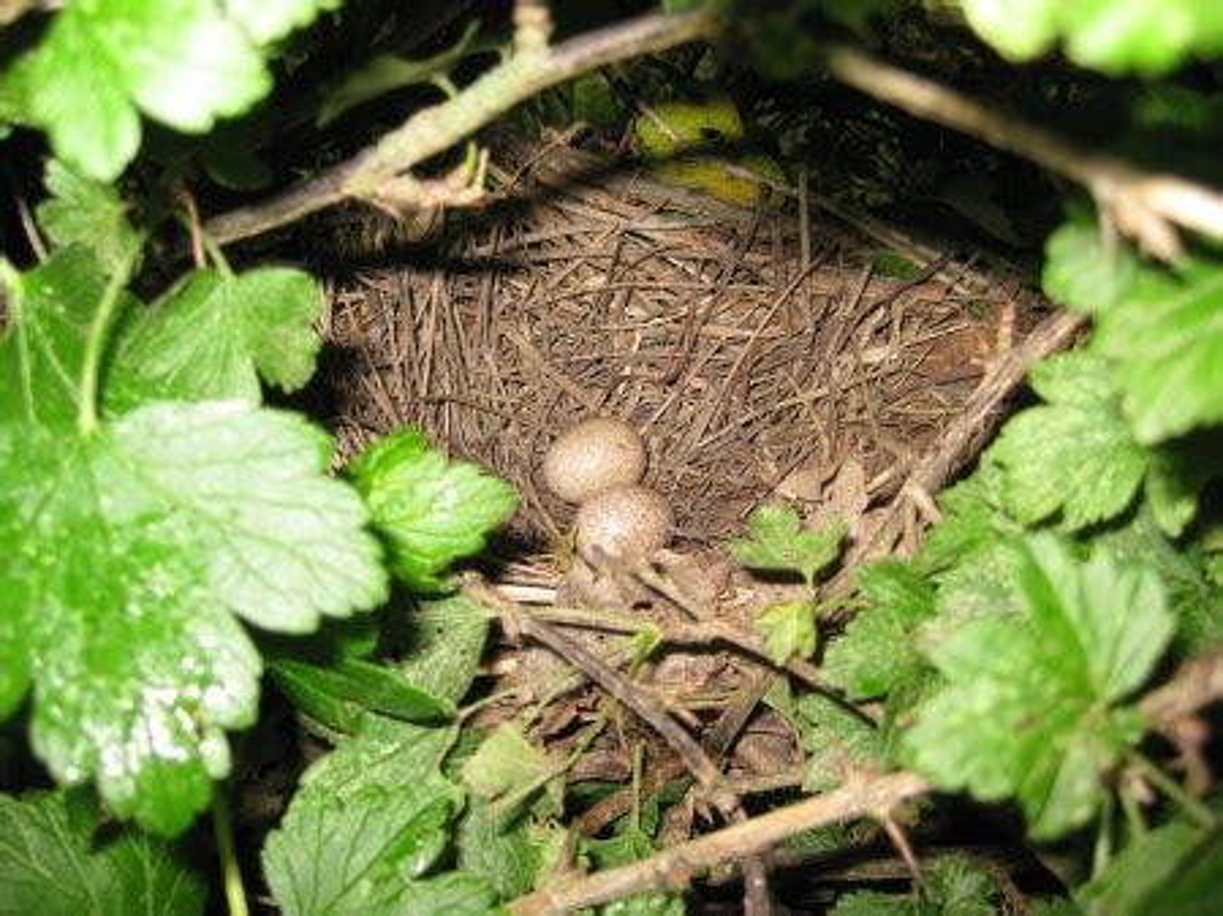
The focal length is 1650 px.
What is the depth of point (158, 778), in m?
0.230
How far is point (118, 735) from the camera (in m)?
0.227
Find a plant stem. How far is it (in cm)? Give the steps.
Position in the image: (101, 343)
Endpoints: (80, 430), (139, 240)
Span in the image = sqrt((139 - 80)^2 + (430 - 240)^2) = 199 px
Physical span ≈ 2.8 cm
Depth = focal length * physical span / span in the image = 1650 * 2.8 / 199 = 23.2 cm
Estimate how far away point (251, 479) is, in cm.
23.0
